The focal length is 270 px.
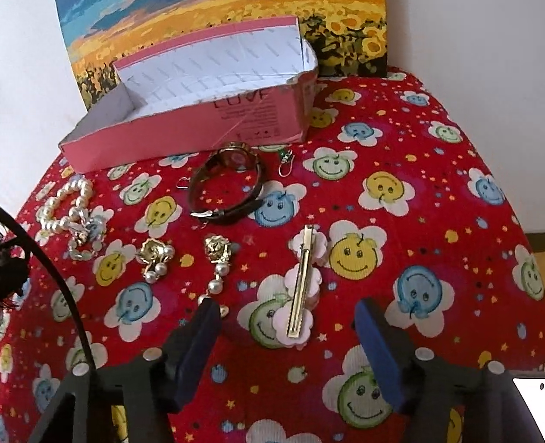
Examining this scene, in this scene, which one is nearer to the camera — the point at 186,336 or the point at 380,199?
the point at 186,336

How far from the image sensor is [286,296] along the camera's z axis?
0.425 feet

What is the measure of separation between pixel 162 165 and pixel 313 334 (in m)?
0.190

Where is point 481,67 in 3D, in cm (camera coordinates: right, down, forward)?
(33.3, -25.8, 27.3)

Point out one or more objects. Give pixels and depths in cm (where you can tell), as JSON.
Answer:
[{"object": "green hook earring", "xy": [286, 161], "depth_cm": 19.0}, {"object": "pearl drop earring", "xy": [217, 263], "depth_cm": 14.8}, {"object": "sunflower painting", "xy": [220, 0]}, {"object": "brown watch", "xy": [228, 185], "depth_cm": 18.8}]

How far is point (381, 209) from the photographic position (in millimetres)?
152

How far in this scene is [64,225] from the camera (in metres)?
0.193

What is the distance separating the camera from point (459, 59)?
278mm

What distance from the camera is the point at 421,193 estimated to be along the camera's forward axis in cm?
15.4

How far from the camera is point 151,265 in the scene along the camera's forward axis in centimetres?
14.9

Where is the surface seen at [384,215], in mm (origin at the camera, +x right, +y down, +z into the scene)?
(67, -4, 148)

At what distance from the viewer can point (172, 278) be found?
14.6 centimetres

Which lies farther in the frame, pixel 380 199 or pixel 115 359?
pixel 380 199

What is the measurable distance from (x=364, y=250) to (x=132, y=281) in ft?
0.464

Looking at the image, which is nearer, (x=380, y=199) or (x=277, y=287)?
(x=277, y=287)

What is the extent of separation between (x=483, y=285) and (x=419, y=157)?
109mm

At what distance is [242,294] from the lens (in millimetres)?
134

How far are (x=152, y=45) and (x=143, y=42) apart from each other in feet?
0.105
